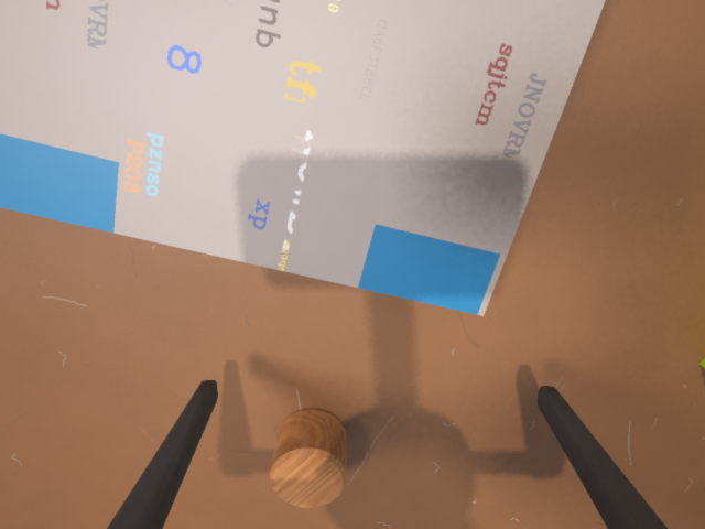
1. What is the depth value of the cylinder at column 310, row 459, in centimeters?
The depth is 14.9 centimeters.
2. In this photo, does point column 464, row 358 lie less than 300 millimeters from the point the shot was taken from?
Yes.
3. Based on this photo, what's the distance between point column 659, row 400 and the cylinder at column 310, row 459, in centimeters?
It's about 13.4 centimeters.
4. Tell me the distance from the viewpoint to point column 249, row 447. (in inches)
Roughly 6.9 inches from the viewpoint.
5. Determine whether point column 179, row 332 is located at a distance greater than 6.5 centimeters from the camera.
Yes.
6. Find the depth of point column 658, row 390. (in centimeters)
Maybe 16.9 centimeters.
